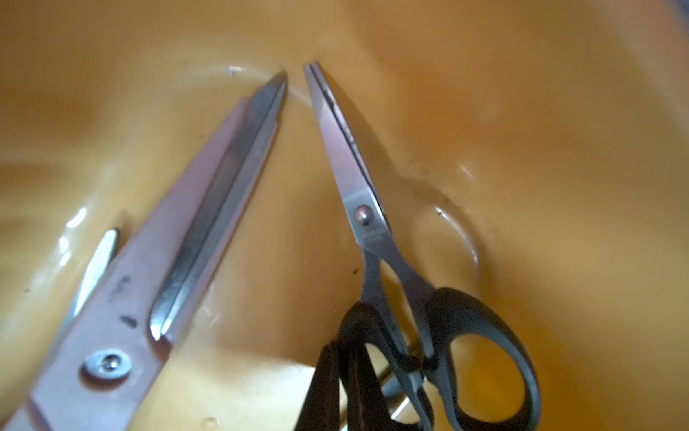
Estimate, in the real 3D scene, the distance from point 118,199 to the black scissors at 362,201. Answer: 6.9 centimetres
Estimate, in the real 3D scene, the distance from point 523,408 to point 411,133. Answer: 8.7 centimetres
Estimate, in the real 3D scene, the distance from point 360,102 to point 71,343. Answer: 9.6 centimetres
Estimate, in the real 3D scene, the distance from point 172,195 to point 248,178. Answer: 1.9 centimetres
Is the black scissors at 362,201 at less than 10 centimetres from the camera? Answer: yes
Can you tell how far point 71,343 is from the camera? Answer: 6.6 centimetres
Tell me if point 118,199 is nearer to the camera than 14 centimetres. Answer: yes
